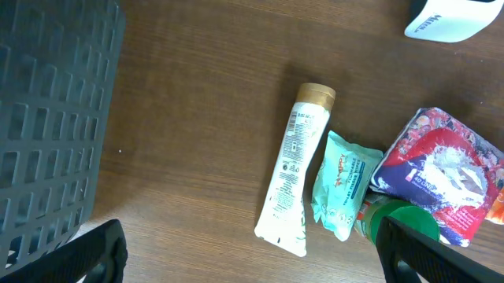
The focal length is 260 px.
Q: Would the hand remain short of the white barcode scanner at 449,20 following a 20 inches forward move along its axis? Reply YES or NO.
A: NO
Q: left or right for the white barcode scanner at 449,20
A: For the white barcode scanner at 449,20, it's right.
